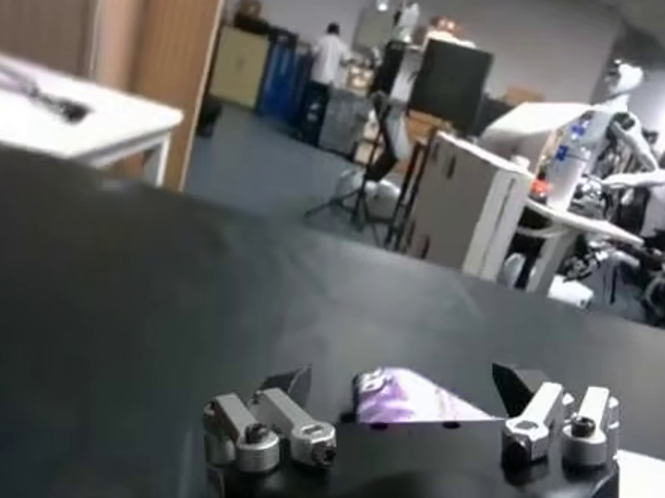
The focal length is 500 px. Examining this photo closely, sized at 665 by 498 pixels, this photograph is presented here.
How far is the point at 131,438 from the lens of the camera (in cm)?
24.0

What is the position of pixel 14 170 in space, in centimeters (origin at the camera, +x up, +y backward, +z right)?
(7.6, -51.2, -30.6)

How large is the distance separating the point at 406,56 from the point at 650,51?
4916mm

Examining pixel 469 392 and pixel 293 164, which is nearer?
pixel 469 392

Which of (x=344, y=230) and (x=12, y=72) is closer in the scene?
(x=12, y=72)

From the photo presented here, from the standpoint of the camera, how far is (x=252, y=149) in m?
5.086

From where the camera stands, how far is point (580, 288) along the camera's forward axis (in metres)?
2.856

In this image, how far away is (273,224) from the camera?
57.8cm

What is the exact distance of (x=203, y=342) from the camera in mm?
329

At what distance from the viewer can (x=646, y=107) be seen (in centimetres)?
612.0

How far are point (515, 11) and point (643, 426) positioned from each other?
721.5 centimetres

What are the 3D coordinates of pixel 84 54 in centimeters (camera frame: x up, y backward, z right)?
(62.9, -169.9, -79.7)

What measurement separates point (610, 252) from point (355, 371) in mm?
2133

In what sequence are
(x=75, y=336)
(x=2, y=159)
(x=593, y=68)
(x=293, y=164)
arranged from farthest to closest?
1. (x=593, y=68)
2. (x=293, y=164)
3. (x=2, y=159)
4. (x=75, y=336)

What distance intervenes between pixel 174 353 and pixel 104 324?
48 millimetres

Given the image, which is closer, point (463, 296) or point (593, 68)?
point (463, 296)

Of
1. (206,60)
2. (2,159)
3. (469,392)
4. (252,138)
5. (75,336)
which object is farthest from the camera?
(252,138)

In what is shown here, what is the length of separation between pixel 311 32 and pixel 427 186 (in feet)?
20.303

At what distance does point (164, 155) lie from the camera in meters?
1.135

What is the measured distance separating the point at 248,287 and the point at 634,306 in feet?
13.073

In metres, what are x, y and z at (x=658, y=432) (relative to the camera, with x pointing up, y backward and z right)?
(-0.151, -0.373, 0.267)

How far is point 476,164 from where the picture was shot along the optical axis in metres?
1.402

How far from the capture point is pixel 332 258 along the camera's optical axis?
0.528 m
